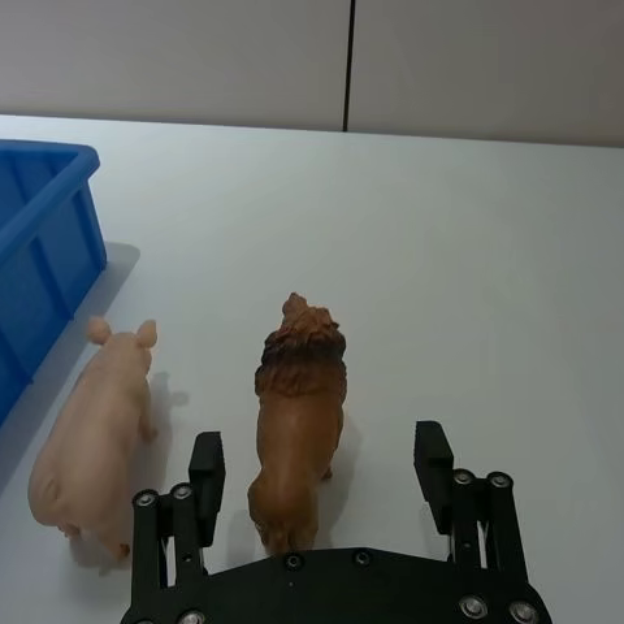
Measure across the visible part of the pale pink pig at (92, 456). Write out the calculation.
Real span ≈ 8.1 cm
Endpoints: (74, 536), (121, 333)
Span in the image = √((121 − 74)² + (536 − 333)²) = 208 px
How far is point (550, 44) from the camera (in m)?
0.422
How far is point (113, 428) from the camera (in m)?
0.177
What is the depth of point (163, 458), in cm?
22.3
